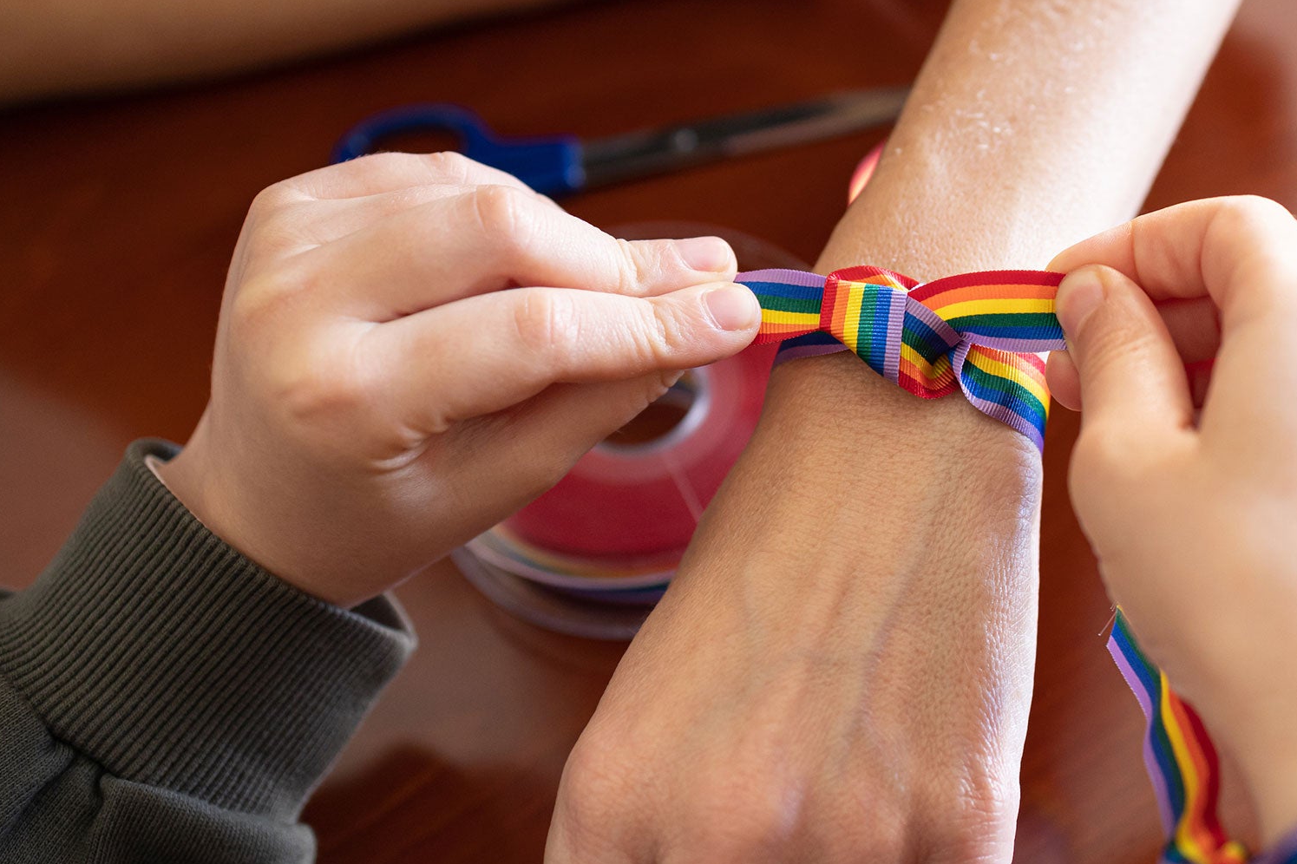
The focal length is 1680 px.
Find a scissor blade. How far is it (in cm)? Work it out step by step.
Position in the image: (736, 134)
Edge pixels: (583, 164), (907, 93)
Size in pixels = sqrt((907 - 583)^2 + (164 - 93)^2) = 332 px
True size: about 9.2 cm
Distance from the camera = focal length * true size / size in pixels = 1680 * 9.2 / 332 = 46.6 cm
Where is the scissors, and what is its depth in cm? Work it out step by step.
Position in the image: (632, 147)
Edge pixels: (333, 155), (895, 118)
Size in pixels = sqrt((895 - 333)^2 + (155 - 118)^2) = 563 px
True size: about 15.6 cm
Distance from the camera = focal length * true size / size in pixels = 1680 * 15.6 / 563 = 46.6 cm
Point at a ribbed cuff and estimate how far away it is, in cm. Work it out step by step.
Position in the image: (189, 653)
Edge pixels: (31, 586), (356, 723)
Size in pixels = sqrt((356 - 31)^2 + (723 - 586)^2) = 353 px
True size: about 7.5 cm
Distance from the camera = focal length * true size / size in pixels = 1680 * 7.5 / 353 = 35.7 cm
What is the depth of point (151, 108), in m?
0.502
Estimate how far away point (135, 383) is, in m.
0.444
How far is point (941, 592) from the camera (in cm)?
35.4
